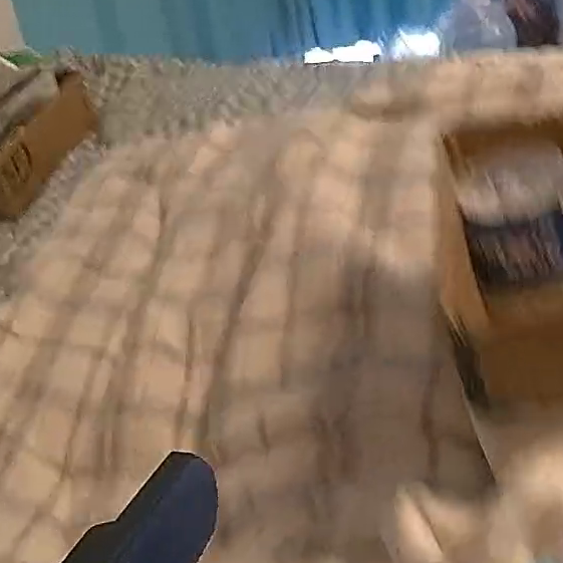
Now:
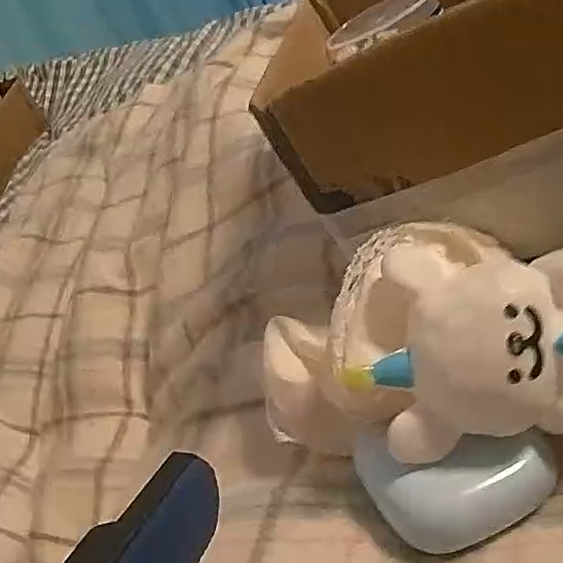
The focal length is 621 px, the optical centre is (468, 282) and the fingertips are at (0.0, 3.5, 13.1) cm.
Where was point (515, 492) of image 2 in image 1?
out of view
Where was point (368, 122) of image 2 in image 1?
[553, 361]
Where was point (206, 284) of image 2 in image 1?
[285, 385]
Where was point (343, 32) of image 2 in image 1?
[472, 180]
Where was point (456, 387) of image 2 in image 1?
out of view
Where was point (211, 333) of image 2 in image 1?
[294, 444]
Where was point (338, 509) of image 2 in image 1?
out of view
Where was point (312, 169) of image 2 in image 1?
[490, 386]
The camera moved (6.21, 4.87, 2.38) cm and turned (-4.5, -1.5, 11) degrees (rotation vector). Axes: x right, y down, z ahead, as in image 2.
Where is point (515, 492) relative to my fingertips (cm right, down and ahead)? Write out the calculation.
Same point in image 1: out of view, so can't triangulate
Depth ≈ 15.2 cm
Right of the camera ≈ 1.2 cm
Down from the camera ≈ 5.4 cm
Offset = (right, down, depth) - fingertips = (1.2, 5.4, 15.2) - (0.0, 3.5, 13.1) = (1.2, 1.9, 2.1) cm
Would closing now pinch that exact spot? no
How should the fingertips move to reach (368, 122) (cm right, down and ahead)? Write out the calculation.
Same point in image 1: (553, 361)
Lens distortion: small
With the camera's turn undone = (553, 361) rotated by (4.5, 1.5, -11) degrees = (578, 293)
Disparity in x = 578 - 368 = 210 px
Pixels from centre = 578 - 468 = 110 px
Depth = (focal length · move right - pixels from centre · move ahead) / disparity = (621 · 6.21 - 110 · 2.38) / 210 = (3856.41 - 261.8) / 210 = 3594.61 / 210 = 17.1 cm
Right of the camera = (x - centre x) · depth / focal length = (368 - 468) · 17.1 / 621 = -2.8 cm
Down from the camera = (y - centre y) · depth / focal length = (122 - 282) · 17.1 / 621 = -4.4 cm
Offset = (right, down, depth) - fingertips = (-2.8, -4.4, 17.1) - (0.0, 3.5, 13.1) = (-2.8, -7.9, 4.0) cm
Would closing now pinch that exact spot? no
